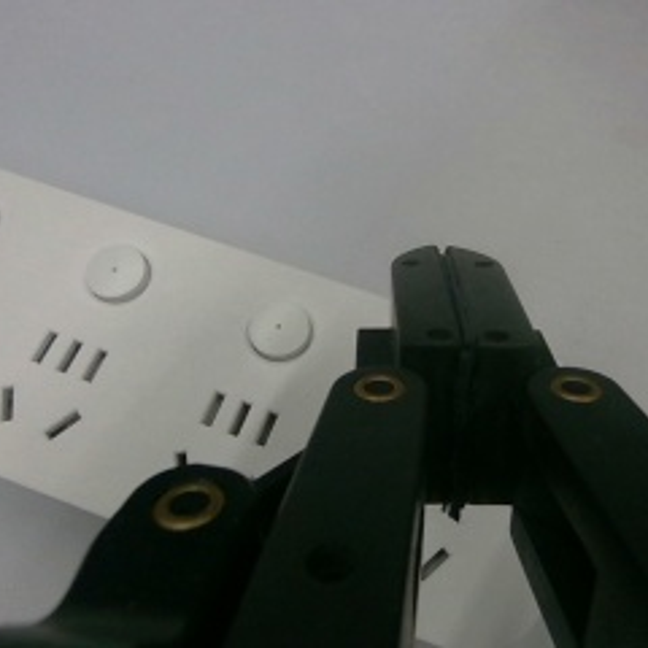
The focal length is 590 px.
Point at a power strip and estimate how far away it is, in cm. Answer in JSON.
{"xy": [74, 325], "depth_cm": 13.8}
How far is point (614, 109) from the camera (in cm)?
21.4
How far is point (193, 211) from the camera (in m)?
0.187
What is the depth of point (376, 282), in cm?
18.1
